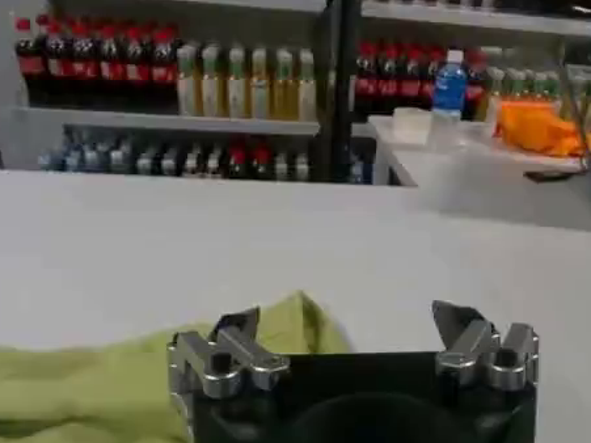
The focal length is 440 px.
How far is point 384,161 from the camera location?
48.40 inches

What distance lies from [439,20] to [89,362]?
1.35 metres

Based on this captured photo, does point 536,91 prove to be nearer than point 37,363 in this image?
No

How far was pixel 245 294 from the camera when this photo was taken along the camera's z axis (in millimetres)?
417

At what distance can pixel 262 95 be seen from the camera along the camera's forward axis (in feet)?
4.43

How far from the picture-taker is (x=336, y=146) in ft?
4.29

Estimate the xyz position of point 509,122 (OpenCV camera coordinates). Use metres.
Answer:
(0.503, -0.233, 0.974)

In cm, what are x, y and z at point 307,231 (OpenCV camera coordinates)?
(1.6, 1.2, 54.5)

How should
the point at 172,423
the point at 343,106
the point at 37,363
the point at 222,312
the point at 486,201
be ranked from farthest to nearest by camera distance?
the point at 343,106 > the point at 486,201 > the point at 222,312 > the point at 37,363 > the point at 172,423

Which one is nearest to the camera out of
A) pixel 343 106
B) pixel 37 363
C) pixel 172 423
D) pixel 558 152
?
pixel 172 423

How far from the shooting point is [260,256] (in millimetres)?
485

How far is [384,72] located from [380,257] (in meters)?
1.02

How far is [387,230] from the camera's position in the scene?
1.829 ft

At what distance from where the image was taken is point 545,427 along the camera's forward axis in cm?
27.9

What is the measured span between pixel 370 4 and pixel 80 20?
0.87 m

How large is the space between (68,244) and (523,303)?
18.99 inches

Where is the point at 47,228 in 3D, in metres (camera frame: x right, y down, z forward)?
(-0.283, 0.008, 0.527)

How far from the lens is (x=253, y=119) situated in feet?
4.48

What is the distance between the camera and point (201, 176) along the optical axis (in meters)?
1.43

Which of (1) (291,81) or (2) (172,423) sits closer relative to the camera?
(2) (172,423)

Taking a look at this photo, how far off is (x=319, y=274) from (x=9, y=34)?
1331 millimetres

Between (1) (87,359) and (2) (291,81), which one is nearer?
(1) (87,359)

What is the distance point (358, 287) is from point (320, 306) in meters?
0.05
